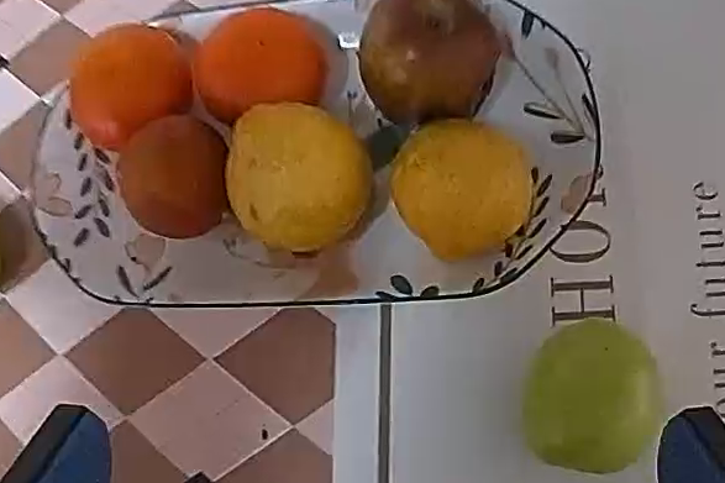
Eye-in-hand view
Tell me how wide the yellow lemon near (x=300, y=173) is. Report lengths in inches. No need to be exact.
2 inches
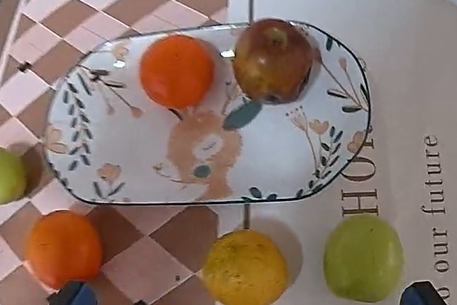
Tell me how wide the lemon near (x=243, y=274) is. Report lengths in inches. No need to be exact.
2 inches
